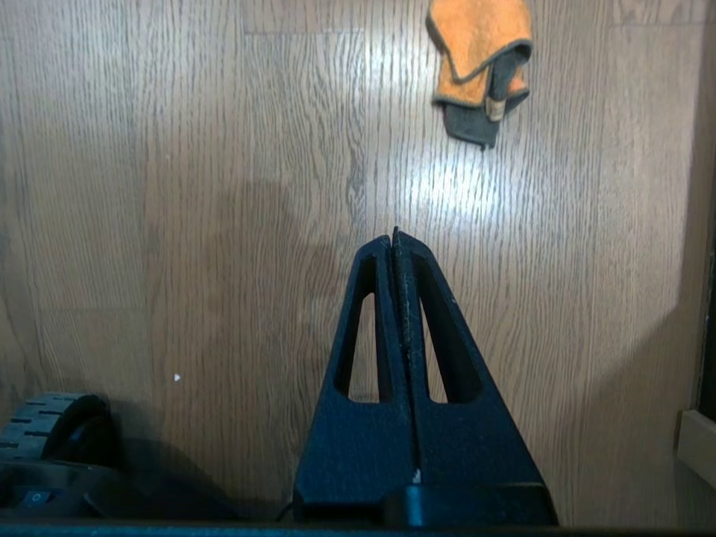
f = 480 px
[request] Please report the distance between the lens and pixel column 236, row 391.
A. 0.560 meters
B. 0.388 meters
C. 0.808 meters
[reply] A. 0.560 meters
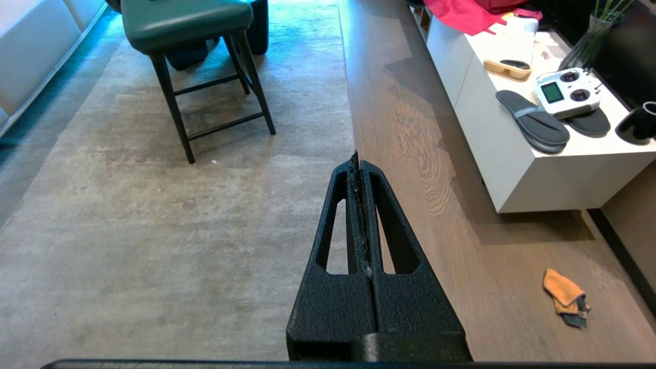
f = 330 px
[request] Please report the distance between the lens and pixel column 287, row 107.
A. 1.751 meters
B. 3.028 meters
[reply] A. 1.751 meters
